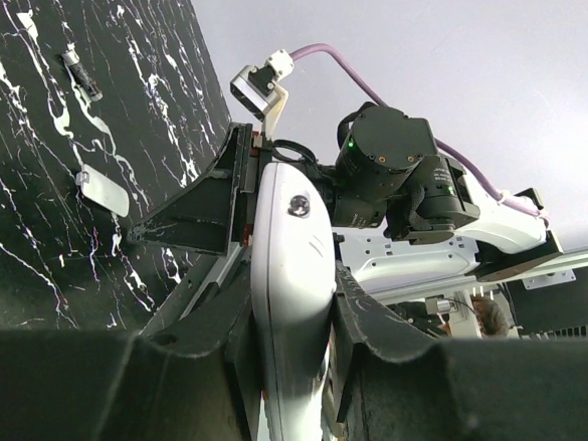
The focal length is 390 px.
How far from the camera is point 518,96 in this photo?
71.5 cm

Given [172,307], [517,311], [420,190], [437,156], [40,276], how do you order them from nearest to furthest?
[40,276] < [437,156] < [420,190] < [172,307] < [517,311]

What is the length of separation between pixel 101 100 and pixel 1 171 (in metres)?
0.14

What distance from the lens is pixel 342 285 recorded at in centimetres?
11.0

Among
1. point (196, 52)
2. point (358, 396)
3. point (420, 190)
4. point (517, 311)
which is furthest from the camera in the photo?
point (517, 311)

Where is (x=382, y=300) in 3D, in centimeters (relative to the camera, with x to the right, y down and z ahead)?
(20.1, 18.3, 88.7)

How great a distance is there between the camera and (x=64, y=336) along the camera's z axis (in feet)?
0.11

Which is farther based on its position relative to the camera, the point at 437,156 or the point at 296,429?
the point at 437,156

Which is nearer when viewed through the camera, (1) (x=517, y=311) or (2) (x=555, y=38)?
(2) (x=555, y=38)

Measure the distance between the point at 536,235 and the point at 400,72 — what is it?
0.41m

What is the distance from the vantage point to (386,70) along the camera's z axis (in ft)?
2.38

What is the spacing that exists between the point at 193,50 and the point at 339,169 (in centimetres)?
43.3

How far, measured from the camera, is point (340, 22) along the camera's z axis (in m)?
0.71

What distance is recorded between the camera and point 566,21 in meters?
0.66

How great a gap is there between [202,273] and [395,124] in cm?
30.0

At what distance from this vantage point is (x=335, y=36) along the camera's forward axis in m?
0.72

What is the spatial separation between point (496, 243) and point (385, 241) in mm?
135

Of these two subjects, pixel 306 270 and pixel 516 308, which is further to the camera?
pixel 516 308

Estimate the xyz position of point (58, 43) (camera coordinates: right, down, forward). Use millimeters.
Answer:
(-193, -146, 322)

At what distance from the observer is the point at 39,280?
0.831 feet

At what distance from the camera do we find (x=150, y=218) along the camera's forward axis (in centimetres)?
29.7

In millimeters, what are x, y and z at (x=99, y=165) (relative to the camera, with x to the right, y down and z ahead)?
(-167, -47, 336)

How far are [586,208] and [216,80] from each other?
2.521ft
